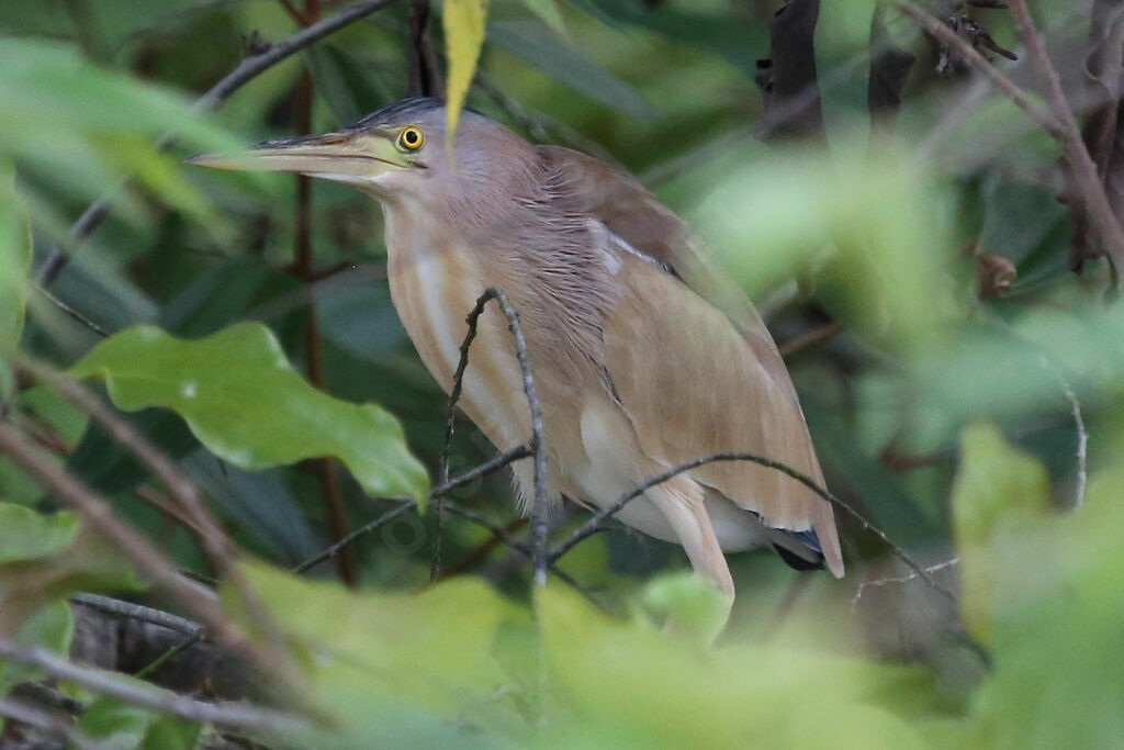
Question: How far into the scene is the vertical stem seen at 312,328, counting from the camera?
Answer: 62.7 centimeters.

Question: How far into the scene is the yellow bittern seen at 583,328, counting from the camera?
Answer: 59.3 centimeters.

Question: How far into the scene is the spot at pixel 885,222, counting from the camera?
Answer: 35.0 centimeters.

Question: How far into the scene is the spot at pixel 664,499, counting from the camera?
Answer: 60.2 centimeters.

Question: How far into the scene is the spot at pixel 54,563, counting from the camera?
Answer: 40.6 centimeters.

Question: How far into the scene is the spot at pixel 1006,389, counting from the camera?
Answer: 36.1 centimeters.

